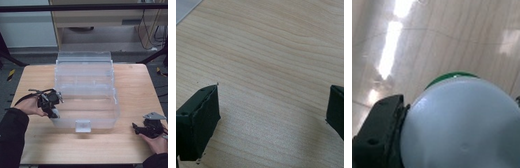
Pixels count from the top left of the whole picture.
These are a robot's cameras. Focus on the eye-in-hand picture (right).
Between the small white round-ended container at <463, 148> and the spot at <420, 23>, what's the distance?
10.8 cm
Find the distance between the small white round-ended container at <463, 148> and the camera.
8.4 cm
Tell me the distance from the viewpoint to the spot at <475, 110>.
8.5 cm
